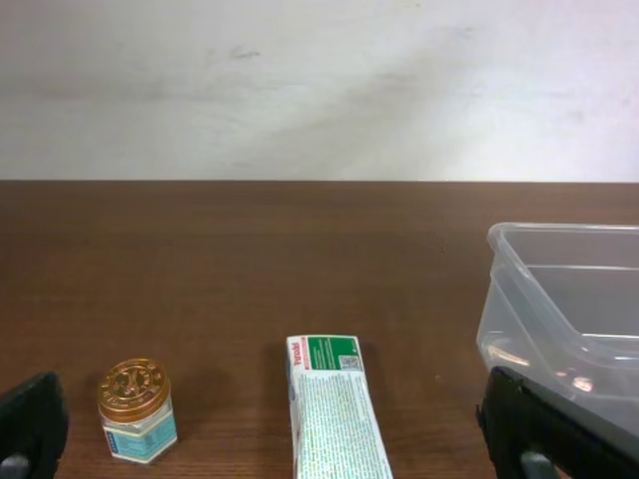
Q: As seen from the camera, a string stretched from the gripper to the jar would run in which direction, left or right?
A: Left.
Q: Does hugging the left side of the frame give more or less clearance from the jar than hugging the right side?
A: Less.
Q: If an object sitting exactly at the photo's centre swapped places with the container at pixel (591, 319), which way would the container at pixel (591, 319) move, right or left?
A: Left.
